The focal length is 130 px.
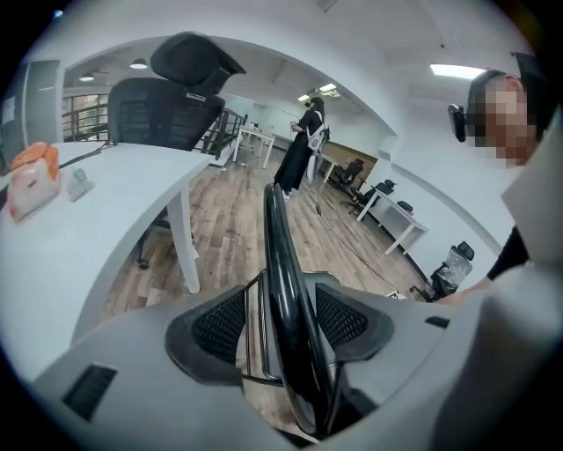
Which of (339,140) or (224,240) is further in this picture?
(339,140)

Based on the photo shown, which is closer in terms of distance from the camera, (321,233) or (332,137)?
(321,233)

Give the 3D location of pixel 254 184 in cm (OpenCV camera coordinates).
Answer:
(-44.2, -61.8, 213.8)

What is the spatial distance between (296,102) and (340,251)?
641.4 cm

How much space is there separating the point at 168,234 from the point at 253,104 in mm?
6684

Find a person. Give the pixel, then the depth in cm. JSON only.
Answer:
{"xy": [299, 151], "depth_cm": 169.9}

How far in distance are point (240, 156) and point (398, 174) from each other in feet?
13.291

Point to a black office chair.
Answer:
(166, 106)

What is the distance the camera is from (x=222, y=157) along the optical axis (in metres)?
2.453

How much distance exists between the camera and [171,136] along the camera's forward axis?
412 millimetres

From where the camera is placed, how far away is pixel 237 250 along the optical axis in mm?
1051

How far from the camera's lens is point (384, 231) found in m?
2.780

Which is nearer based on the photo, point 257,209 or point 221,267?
point 221,267

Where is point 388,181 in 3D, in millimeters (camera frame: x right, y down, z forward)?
(2539, -964, 2572)

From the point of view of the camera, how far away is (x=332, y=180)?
464.3 cm

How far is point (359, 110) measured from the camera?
336.5 cm

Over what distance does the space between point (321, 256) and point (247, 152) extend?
384.1 cm

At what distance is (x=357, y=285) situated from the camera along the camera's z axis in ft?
3.832

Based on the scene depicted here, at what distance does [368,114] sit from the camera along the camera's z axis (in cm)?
312.4
